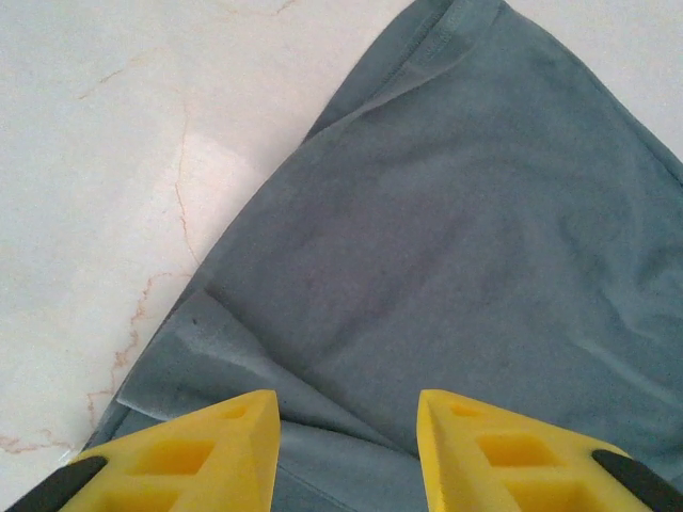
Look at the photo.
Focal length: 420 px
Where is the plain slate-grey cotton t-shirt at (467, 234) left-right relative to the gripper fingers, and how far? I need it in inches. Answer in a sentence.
The left/right displacement of the plain slate-grey cotton t-shirt at (467, 234) relative to the tool tip is 2.7 inches right.
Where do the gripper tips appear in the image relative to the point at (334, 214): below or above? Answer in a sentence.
The gripper tips appear below the point at (334, 214) in the image.
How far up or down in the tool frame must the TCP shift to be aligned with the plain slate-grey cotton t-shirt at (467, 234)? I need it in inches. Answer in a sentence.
The gripper's vertical error to the plain slate-grey cotton t-shirt at (467, 234), expressed in its own frame, is 0.8 inches down.
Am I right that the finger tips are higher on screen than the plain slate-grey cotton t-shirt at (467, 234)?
No.
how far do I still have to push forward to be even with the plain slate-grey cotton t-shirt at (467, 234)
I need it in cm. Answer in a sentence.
The fingertips would draw even with the plain slate-grey cotton t-shirt at (467, 234) after a forward move of 15.3 centimetres.
